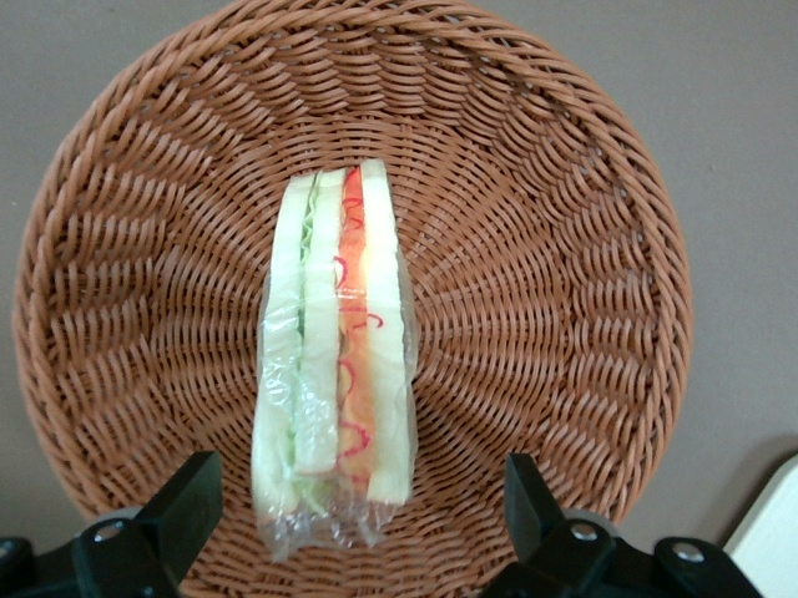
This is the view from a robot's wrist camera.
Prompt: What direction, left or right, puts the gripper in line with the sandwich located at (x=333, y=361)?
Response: Left.

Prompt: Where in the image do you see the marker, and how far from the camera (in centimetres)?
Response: No marker visible.

